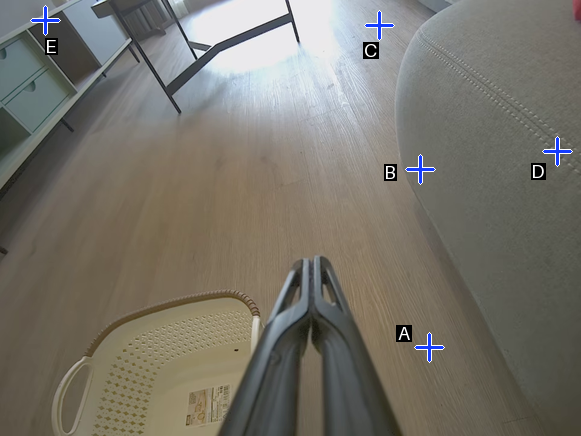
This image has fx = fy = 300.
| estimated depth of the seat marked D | 19.6 cm |
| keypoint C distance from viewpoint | 127.9 cm |
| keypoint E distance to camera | 162.7 cm |
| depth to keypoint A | 44.7 cm |
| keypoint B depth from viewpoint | 42.3 cm |
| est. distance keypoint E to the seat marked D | 231.6 cm |
